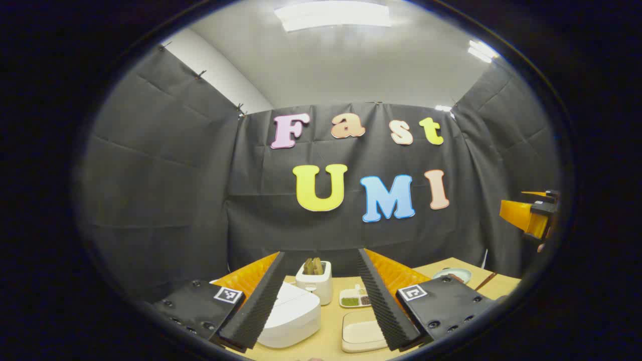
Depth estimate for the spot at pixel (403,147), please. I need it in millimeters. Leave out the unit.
1014
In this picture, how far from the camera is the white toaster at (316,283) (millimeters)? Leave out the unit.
495
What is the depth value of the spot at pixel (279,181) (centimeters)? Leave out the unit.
108.0
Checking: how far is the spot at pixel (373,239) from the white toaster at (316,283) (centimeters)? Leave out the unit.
53.4
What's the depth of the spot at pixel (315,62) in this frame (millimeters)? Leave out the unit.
1925
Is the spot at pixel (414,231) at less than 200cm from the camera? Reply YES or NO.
YES
